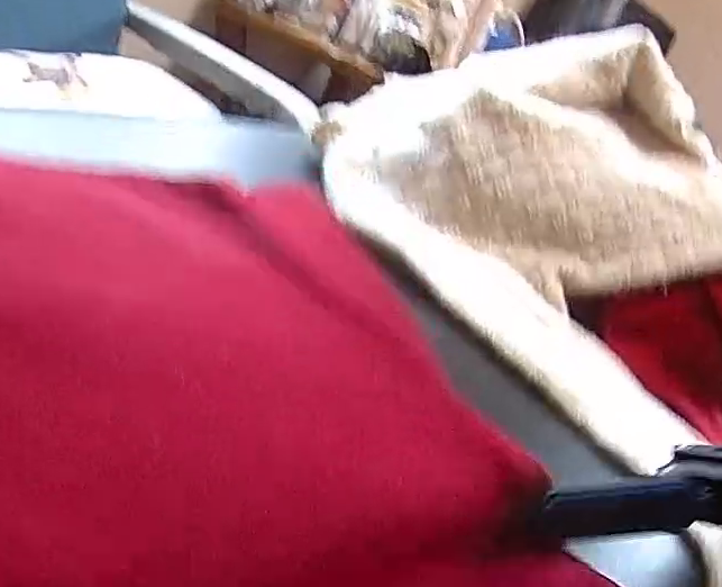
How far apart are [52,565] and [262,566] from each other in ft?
0.160

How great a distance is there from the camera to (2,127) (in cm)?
45.3

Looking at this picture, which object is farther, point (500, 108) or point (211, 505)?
point (500, 108)

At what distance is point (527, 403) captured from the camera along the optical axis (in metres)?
0.422

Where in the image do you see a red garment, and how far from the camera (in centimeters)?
[107,438], 14.5 centimeters

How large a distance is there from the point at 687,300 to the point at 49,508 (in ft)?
1.879

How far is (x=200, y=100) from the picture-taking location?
3.127ft

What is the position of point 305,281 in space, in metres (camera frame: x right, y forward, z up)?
(-0.019, 0.240, 0.004)

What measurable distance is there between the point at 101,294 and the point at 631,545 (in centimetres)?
30.6

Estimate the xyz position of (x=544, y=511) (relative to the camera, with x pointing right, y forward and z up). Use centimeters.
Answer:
(6.2, 21.5, -6.8)

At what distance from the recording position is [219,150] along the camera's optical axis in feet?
1.904

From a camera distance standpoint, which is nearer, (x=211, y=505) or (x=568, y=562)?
(x=211, y=505)

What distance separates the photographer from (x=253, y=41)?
4.926 ft

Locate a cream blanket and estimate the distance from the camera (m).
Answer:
[556,213], 0.554 m

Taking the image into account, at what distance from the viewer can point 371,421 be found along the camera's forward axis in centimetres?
19.7

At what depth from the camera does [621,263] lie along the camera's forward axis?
0.554 m

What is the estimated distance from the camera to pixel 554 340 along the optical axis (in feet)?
1.596

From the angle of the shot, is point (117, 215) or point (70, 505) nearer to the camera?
point (70, 505)
